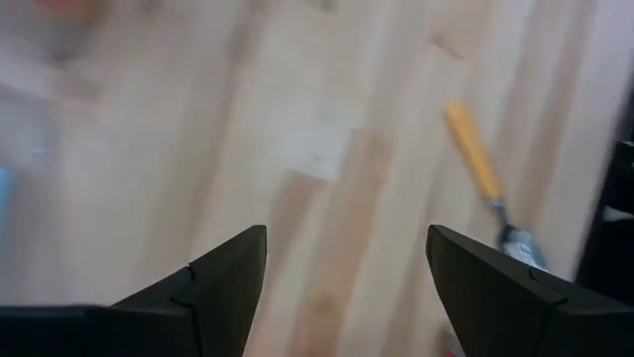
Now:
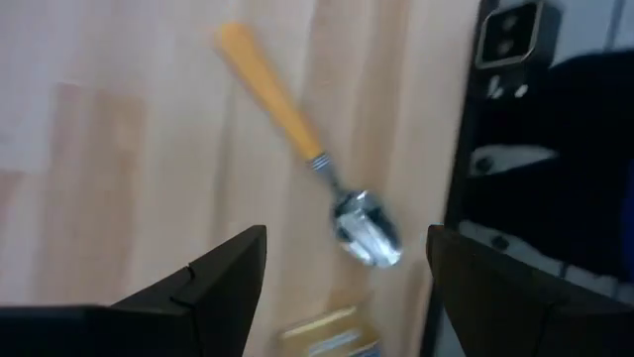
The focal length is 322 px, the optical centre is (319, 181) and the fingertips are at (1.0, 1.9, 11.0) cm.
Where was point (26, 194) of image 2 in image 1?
[323, 195]
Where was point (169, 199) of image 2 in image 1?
[396, 211]
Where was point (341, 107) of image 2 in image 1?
[514, 164]
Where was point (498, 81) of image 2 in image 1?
out of view
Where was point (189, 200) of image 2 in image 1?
[407, 214]
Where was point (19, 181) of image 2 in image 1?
[322, 186]
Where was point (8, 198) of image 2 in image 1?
[314, 195]
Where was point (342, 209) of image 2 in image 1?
[506, 239]
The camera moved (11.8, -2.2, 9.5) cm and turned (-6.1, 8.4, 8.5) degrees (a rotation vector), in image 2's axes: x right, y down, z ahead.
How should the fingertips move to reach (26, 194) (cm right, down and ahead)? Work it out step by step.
In image 1: (323, 195)
Lens distortion: small
Without the rotation = (323, 195) rotated by (6.1, -8.4, -8.5) degrees = (275, 163)
Shift in x = 275 − 26 = 249 px
Pixels from centre = 275 − 319 = -44 px
Depth = (focal length × move right − pixels from centre × move ahead) / shift = (322 × 11.8 − (-44) × 9.5) / 249 = (3799.6 − (-418)) / 249 = 4217.6 / 249 = 16.9 cm
Right of the camera ≈ -15.6 cm
Down from the camera ≈ 0.7 cm
Offset = (right, down, depth) − fingertips = (-15.6, 0.7, 16.9) − (1.0, 1.9, 11.0) = (-16.6, -1.2, 5.9) cm
Between the fingers? no
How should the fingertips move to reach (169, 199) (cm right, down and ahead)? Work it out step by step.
In image 1: (396, 211)
Lens distortion: small
Without the rotation = (396, 211) rotated by (6.1, -8.4, -8.5) degrees = (348, 168)
Shift in x = 348 − 169 = 179 px
Pixels from centre = 348 − 319 = 29 px
Depth = (focal length × move right − pixels from centre × move ahead) / shift = (322 × 11.8 − 29 × 9.5) / 179 = (3799.6 − 275.5) / 179 = 3524.1 / 179 = 19.7 cm
Right of the camera = (x − centre x) × depth / focal length = (169 − 319) × 19.7 / 322 = -9.2 cm
Down from the camera = (y − centre y) × depth / focal length = (199 − 181) × 19.7 / 322 = 1.1 cm
Offset = (right, down, depth) − fingertips = (-9.2, 1.1, 19.7) − (1.0, 1.9, 11.0) = (-10.2, -0.8, 8.7) cm
Between the fingers? no
